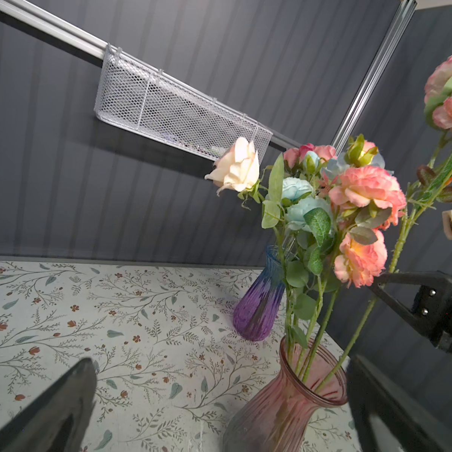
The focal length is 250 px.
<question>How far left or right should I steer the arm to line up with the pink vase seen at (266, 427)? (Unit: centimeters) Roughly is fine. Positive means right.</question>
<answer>+7</answer>
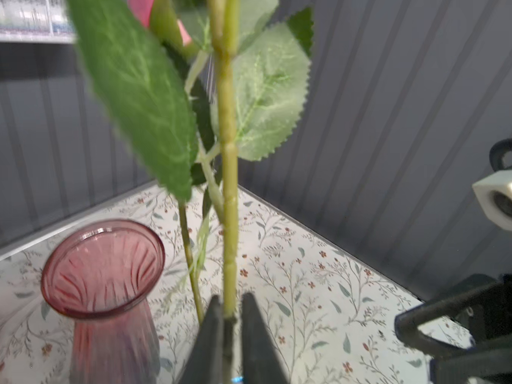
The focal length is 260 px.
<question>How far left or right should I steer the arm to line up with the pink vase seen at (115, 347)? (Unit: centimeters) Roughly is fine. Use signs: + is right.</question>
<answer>-11</answer>
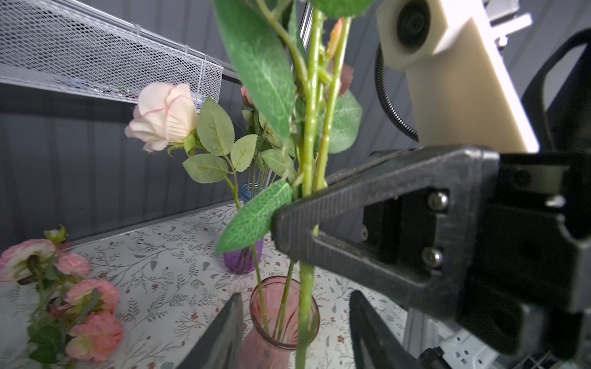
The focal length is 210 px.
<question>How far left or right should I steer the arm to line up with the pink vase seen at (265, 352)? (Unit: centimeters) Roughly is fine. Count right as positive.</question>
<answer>-4</answer>
